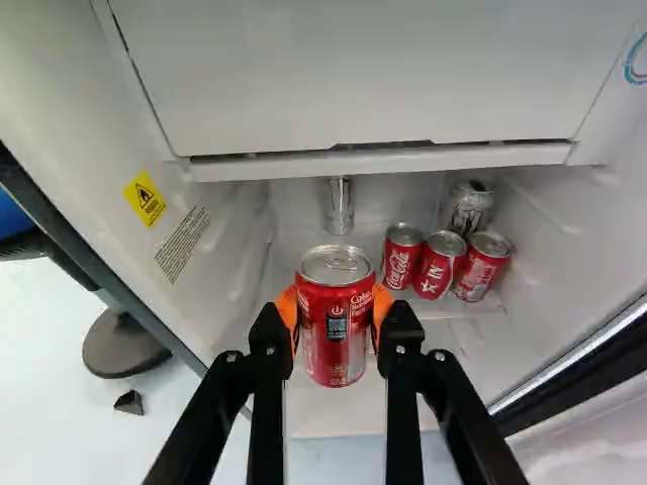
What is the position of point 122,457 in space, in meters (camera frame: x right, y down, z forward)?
(-0.496, 0.484, 0.547)

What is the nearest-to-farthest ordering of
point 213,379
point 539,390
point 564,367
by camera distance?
point 213,379 → point 564,367 → point 539,390

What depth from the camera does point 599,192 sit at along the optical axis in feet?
0.74

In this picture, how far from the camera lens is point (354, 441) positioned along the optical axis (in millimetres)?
574

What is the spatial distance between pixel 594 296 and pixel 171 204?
1.338 ft

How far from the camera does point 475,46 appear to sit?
0.15 metres

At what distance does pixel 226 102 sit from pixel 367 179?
367 mm

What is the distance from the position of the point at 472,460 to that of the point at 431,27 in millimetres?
216

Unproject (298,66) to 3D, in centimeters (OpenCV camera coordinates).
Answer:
(-2.2, -11.7, 15.1)

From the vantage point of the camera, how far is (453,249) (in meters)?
0.33

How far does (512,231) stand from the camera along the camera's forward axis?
0.34m

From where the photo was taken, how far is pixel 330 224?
1.707 feet

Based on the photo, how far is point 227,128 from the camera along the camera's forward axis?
0.17 meters

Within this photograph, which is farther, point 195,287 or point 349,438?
point 349,438

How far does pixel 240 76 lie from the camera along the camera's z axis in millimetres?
152

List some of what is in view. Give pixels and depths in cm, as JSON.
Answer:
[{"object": "glossy red metal can", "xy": [336, 327], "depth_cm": 15.9}, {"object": "patterned silvery can", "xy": [472, 207], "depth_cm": 34.5}]

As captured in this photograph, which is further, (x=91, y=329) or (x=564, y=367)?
(x=91, y=329)

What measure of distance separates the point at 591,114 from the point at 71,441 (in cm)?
110.3
